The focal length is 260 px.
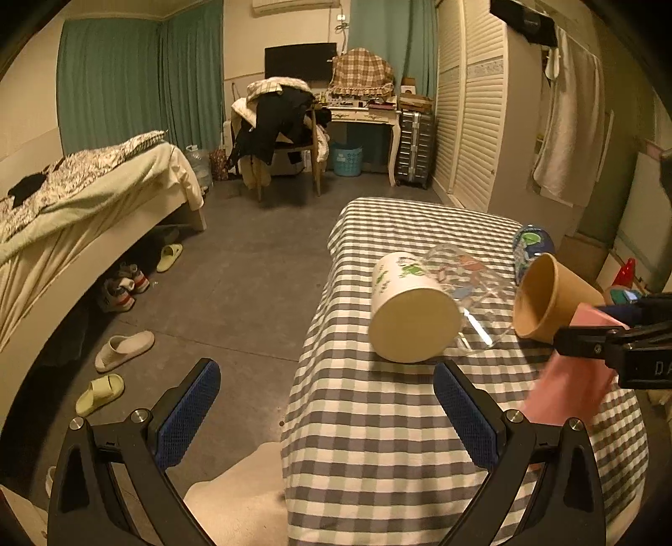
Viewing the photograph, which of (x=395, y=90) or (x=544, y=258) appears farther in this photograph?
(x=395, y=90)

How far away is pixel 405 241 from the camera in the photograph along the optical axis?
347mm

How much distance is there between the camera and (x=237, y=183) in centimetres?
224.4

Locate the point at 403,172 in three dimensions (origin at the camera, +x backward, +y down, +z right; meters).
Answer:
(-2.060, -1.023, 0.683)

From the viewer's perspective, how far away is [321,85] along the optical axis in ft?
6.38

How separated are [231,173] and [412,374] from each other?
2.68 metres

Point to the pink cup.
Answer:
(567, 387)

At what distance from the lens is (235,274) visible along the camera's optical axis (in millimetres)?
1134

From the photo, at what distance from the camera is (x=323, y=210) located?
167.9cm

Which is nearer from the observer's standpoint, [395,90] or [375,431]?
[375,431]

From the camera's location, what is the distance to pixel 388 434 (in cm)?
14.8

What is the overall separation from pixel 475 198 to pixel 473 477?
1574 mm

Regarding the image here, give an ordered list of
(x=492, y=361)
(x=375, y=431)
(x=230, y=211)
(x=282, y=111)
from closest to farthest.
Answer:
1. (x=375, y=431)
2. (x=492, y=361)
3. (x=282, y=111)
4. (x=230, y=211)

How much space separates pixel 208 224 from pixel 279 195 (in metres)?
0.62

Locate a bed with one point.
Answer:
(84,202)

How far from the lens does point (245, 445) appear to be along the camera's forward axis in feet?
1.86

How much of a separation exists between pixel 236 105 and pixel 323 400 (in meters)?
1.81

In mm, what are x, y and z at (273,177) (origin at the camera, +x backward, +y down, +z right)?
(-2257, -1044, -502)

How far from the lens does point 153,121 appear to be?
7.094ft
